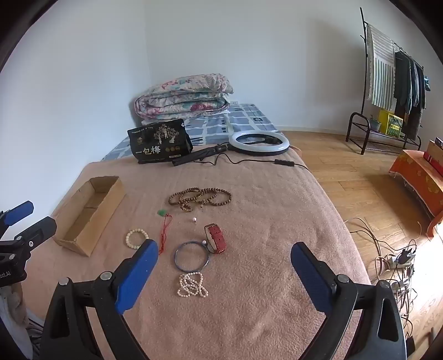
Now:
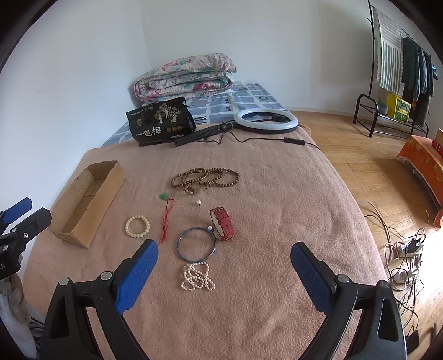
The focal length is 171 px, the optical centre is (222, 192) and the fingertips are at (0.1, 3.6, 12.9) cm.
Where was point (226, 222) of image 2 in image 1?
[219, 236]
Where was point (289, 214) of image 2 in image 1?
[276, 231]
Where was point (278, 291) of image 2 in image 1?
[265, 298]
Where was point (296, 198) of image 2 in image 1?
[284, 216]
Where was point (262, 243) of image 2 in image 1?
[251, 256]
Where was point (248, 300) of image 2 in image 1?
[238, 306]
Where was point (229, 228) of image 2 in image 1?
[222, 242]
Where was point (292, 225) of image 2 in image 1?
[279, 241]
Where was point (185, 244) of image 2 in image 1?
[182, 256]
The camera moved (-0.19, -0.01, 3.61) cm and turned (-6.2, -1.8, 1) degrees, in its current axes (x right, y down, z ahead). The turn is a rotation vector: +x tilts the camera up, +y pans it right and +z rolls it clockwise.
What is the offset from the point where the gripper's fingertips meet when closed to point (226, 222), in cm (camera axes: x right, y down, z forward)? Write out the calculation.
Same point in image 1: (219, 236)
Lens distortion: small
With the camera's turn undone = (219, 236) rotated by (6.2, 1.8, -1) degrees = (225, 217)
Shift in y = 217 − 222 = -5 px, too small to triangulate
Depth ≈ 25.7 cm
Right of the camera = (x − centre x) × depth / focal length = (226 − 222) × 25.7 / 171 = 0.6 cm
Down from the camera = (y − centre y) × depth / focal length = (222 − 192) × 25.7 / 171 = 4.5 cm
From the fingertips = (right, down, depth) − fingertips = (0.6, 4.5, 25.7) − (0.1, 3.6, 12.9) = (0.5, 0.9, 12.8) cm
Between the fingers? no
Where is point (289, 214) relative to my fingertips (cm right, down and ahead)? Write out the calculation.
Same point in image 1: (276, 231)
Lens distortion: small
With the camera's turn undone = (276, 231) rotated by (6.2, 1.8, -1) degrees = (281, 211)
Shift in x = 281 − 289 = -8 px, too small to triangulate
Depth ≈ 30.8 cm
Right of the camera ≈ 12.7 cm
Down from the camera ≈ 4.3 cm
From the fingertips = (right, down, depth) − fingertips = (12.7, 4.3, 30.8) − (0.1, 3.6, 12.9) = (12.6, 0.7, 17.9) cm
Between the fingers? no
